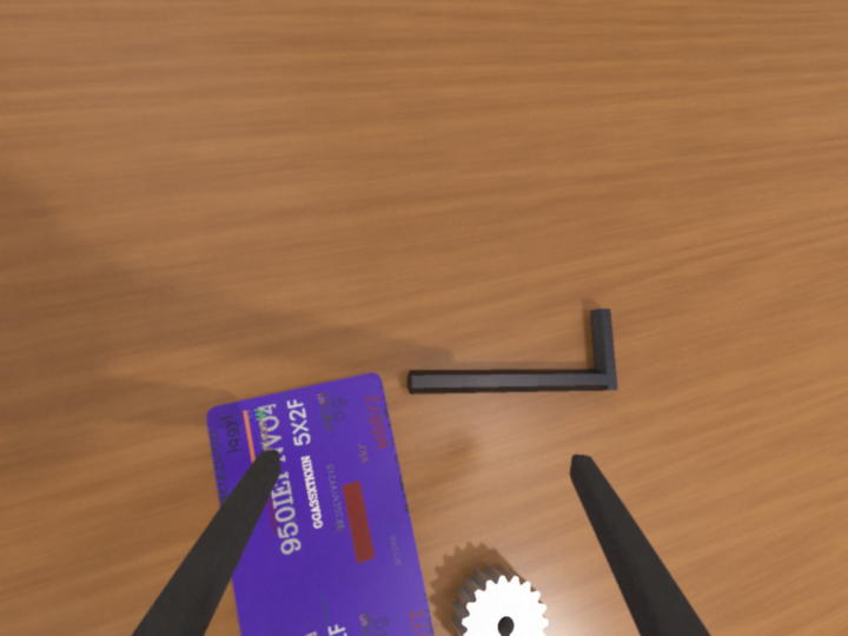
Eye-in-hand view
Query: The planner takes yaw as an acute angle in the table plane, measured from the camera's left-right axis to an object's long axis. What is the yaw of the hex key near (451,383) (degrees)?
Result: 1°
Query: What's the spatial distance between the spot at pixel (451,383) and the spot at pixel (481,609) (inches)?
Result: 2.6 inches
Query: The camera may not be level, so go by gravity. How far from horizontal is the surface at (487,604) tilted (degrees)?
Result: 0°
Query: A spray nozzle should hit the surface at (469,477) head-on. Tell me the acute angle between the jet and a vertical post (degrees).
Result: 0°
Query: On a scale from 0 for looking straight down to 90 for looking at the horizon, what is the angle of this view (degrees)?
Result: 17°
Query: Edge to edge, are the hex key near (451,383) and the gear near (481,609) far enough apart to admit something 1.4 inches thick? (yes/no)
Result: yes
